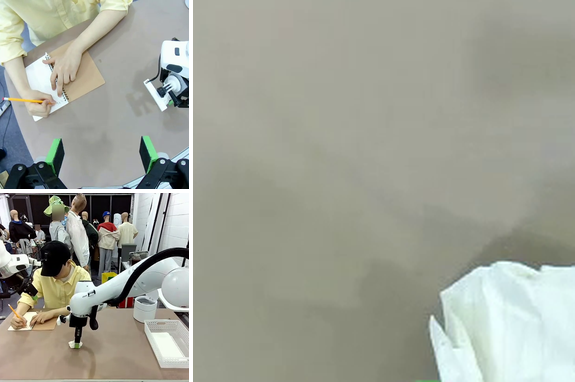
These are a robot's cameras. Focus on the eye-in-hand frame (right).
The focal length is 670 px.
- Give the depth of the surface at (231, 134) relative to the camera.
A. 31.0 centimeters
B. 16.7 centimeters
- B.
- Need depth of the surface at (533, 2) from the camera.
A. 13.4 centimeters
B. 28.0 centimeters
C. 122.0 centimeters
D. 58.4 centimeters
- A.
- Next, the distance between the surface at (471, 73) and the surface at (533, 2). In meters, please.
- 0.020 meters.
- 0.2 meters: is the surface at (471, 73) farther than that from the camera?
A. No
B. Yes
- A.
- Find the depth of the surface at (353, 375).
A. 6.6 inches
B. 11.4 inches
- A.
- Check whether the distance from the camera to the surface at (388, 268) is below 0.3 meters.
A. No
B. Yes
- B.
